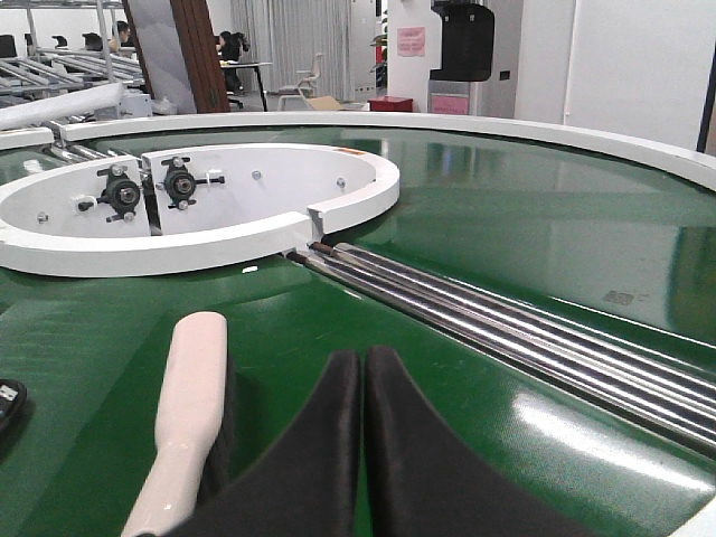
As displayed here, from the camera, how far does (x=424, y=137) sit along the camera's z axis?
1.445m

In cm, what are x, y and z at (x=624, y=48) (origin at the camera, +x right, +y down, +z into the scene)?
(149.2, -113.0, 313.1)

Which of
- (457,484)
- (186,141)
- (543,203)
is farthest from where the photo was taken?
(186,141)

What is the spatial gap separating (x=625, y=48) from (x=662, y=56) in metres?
0.205

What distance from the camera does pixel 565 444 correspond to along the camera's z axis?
35.2 centimetres

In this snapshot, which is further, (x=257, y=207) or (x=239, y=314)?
(x=257, y=207)

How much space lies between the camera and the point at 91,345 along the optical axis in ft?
1.591

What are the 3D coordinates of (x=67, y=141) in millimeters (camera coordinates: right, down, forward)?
(-743, -277, 1422)

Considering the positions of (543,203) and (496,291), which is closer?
(496,291)

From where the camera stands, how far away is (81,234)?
957 millimetres

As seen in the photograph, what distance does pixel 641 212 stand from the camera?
800 mm

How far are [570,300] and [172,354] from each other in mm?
380

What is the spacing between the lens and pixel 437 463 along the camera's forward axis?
0.073 m

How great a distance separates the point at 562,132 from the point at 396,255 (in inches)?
31.02

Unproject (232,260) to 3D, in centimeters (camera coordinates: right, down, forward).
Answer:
(-14.4, 1.2, 63.1)

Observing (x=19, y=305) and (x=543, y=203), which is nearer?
(x=19, y=305)

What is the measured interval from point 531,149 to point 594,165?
188 millimetres

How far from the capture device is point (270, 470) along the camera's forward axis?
7.3 centimetres

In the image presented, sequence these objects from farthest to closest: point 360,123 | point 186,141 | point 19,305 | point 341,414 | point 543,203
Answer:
point 360,123, point 186,141, point 543,203, point 19,305, point 341,414

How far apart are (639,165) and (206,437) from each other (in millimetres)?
1044

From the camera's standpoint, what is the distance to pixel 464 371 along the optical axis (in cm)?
43.0

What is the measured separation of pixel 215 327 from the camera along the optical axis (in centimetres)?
39.4

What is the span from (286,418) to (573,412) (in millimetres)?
197
